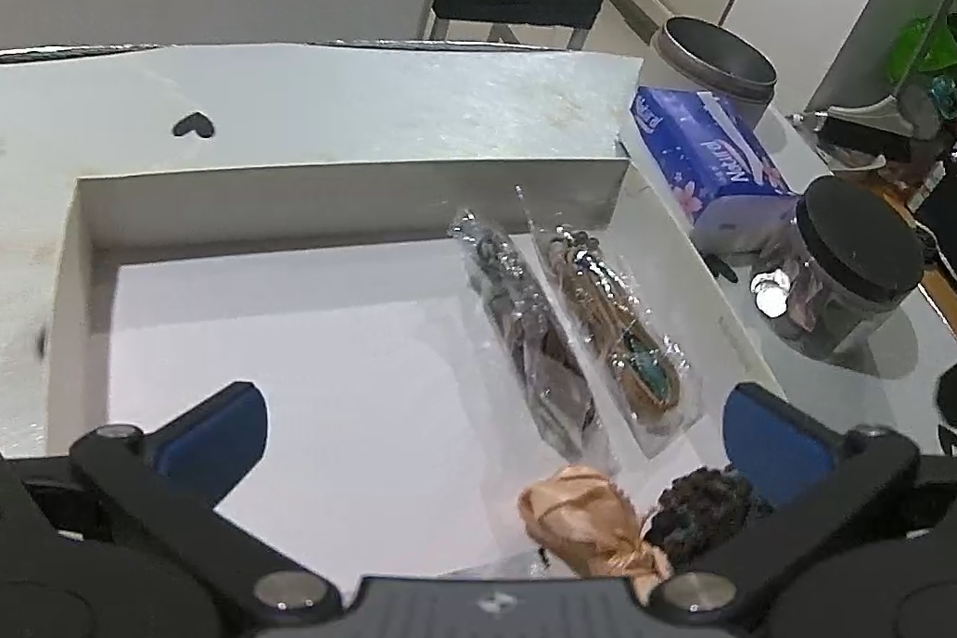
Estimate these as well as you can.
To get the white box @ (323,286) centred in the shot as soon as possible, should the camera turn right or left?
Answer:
left
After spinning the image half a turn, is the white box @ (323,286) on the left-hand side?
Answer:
no
